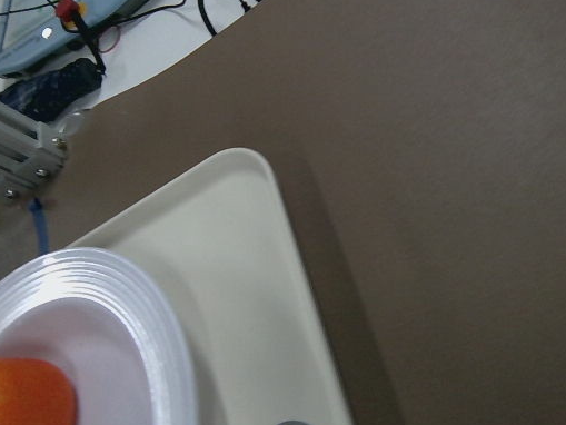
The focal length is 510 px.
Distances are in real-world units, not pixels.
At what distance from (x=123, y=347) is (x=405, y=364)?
165 millimetres

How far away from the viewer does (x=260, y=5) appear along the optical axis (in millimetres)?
356

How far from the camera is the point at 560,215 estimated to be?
0.199 metres

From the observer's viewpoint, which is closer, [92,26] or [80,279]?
[80,279]

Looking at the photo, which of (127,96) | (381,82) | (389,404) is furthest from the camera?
(127,96)

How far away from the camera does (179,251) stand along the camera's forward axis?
0.313 metres

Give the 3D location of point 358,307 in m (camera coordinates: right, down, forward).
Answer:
(0.035, 0.043, 0.235)

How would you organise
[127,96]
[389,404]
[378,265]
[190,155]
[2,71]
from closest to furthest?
1. [389,404]
2. [378,265]
3. [190,155]
4. [127,96]
5. [2,71]

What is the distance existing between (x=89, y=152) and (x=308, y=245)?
23.0 centimetres

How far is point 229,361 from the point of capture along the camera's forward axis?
0.866ft

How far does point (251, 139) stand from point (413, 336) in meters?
0.158

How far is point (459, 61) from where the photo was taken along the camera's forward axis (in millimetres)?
250

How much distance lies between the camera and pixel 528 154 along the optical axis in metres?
0.213

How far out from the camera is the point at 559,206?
20.0 cm

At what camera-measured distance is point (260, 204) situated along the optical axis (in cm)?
29.0

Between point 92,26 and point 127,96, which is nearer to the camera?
point 127,96

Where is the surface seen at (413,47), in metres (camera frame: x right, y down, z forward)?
(0.069, -0.088, 0.270)

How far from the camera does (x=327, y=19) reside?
12.39 inches

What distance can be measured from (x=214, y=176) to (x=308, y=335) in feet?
0.391

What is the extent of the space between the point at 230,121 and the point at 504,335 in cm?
21.1

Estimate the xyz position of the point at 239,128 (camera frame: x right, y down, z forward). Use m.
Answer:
(-0.027, -0.053, 0.326)

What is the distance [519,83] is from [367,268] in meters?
0.110

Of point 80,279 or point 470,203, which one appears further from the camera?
point 80,279
